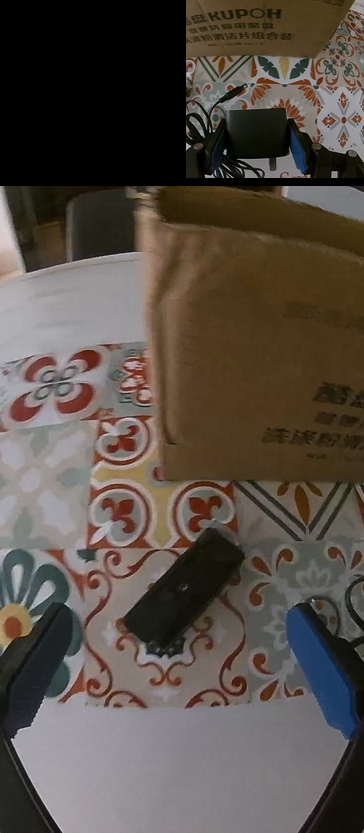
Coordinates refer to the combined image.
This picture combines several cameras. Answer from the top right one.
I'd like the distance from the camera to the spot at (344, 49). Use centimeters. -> 19.8 cm.
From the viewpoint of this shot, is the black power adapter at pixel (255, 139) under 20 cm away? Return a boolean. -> True
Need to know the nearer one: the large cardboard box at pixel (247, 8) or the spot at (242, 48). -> The large cardboard box at pixel (247, 8).
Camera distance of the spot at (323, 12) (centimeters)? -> 9.3 cm.
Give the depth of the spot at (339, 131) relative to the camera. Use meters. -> 0.163 m.
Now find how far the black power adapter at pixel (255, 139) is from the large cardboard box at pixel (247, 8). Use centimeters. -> 10.9 cm.
